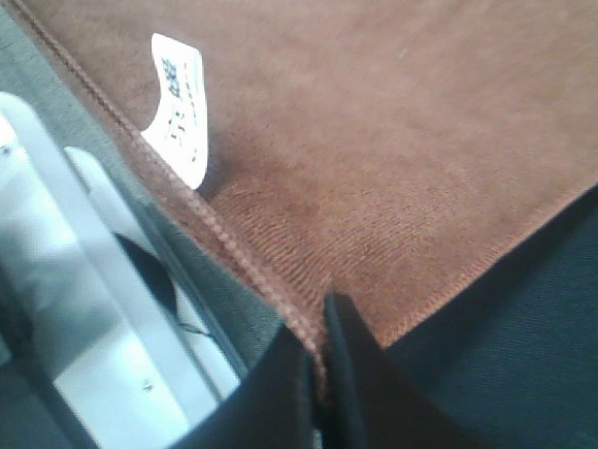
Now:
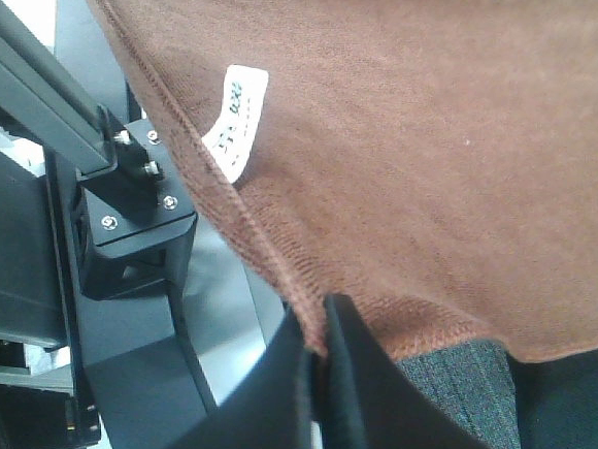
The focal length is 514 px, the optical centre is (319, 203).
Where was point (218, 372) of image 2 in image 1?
[83, 366]
